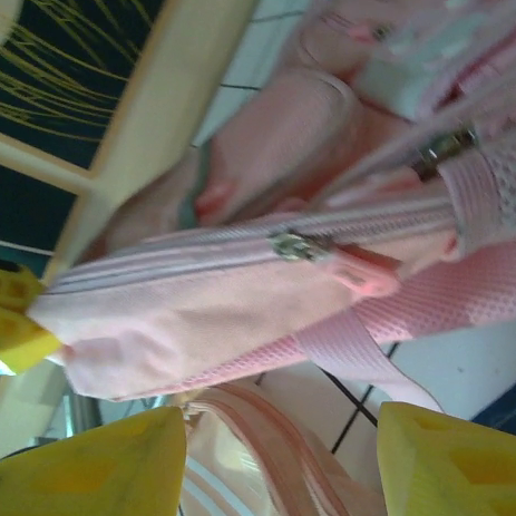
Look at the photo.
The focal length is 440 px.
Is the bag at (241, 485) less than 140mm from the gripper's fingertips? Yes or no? no
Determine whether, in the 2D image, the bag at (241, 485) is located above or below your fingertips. below
